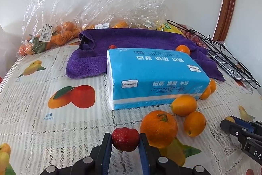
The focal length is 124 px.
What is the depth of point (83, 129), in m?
0.15
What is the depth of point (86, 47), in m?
0.26
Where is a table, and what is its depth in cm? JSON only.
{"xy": [26, 118], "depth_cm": 15.5}
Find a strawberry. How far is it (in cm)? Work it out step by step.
Position in the image: (126, 139)
Endpoints: (111, 139), (139, 139)
Span in pixels = 139 - 111 = 28 px
Actual span ~ 2.5 cm
Depth = focal length * actual span / span in pixels = 124 * 2.5 / 28 = 11.1 cm
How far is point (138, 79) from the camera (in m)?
0.14
